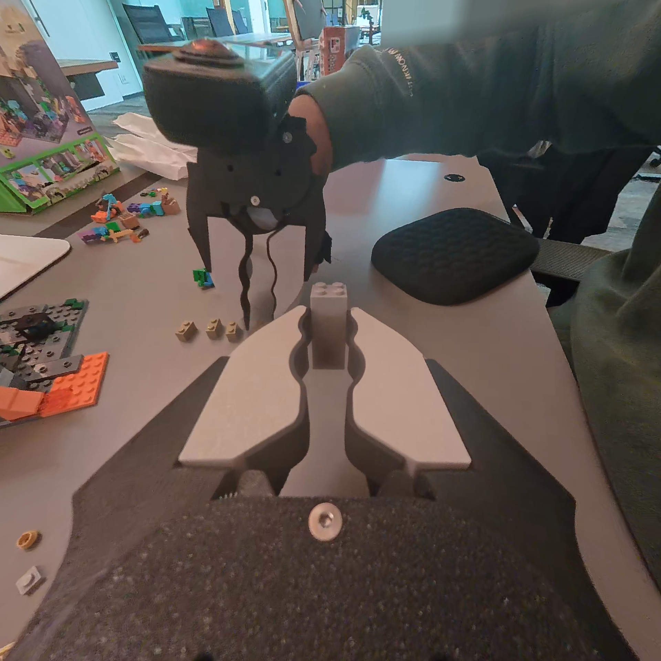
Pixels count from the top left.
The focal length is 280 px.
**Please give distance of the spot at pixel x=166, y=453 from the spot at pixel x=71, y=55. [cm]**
636.9 cm

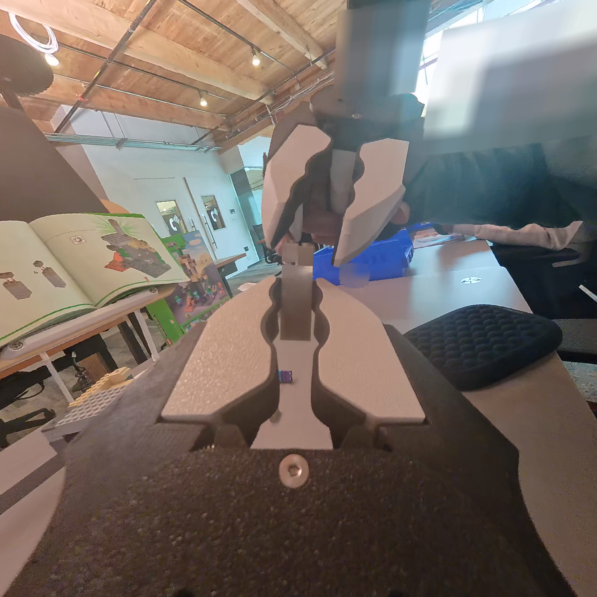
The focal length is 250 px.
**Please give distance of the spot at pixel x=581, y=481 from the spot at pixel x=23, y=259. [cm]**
64.7 cm

